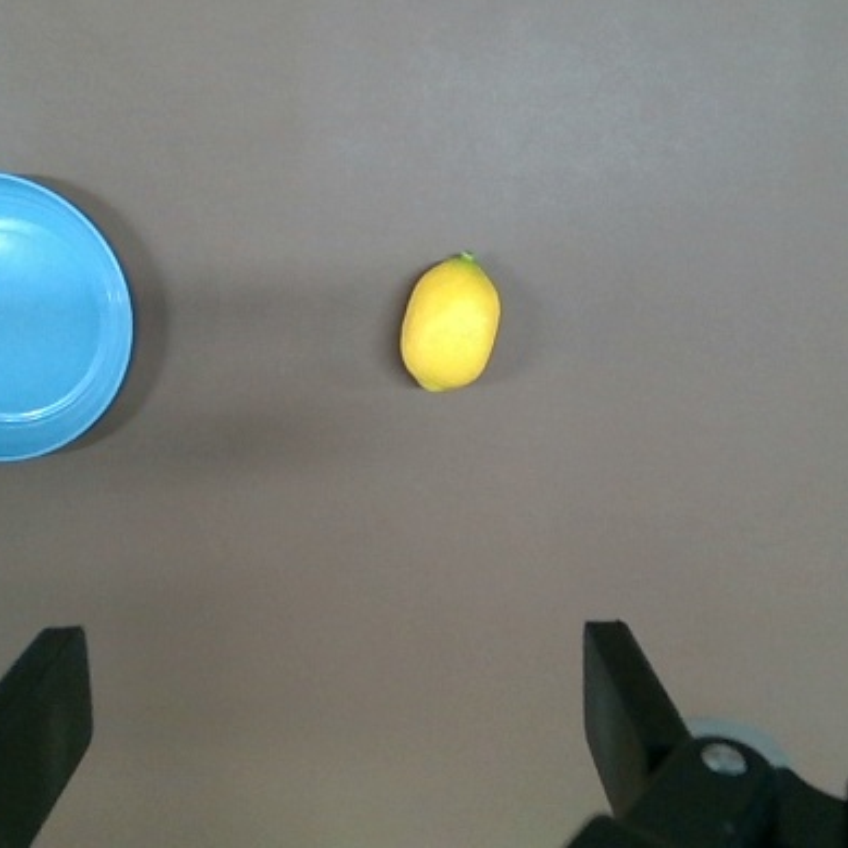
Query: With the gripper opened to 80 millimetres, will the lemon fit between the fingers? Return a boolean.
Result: True
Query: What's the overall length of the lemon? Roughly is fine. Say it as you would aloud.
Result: Ninety-one millimetres.
